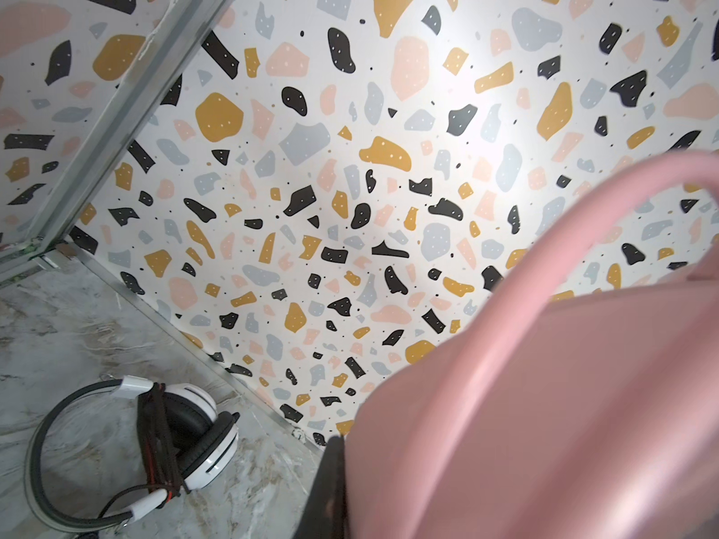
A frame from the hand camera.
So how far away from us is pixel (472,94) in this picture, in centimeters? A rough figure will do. Estimated at 41 cm.
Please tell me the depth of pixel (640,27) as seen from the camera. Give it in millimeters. Looks like 380 mm.
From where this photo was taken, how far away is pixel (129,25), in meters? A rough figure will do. It's 0.34 m away.
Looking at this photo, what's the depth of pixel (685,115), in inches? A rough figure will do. Maybe 16 in.
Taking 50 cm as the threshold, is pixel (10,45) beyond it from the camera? no
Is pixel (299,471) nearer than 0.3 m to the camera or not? no
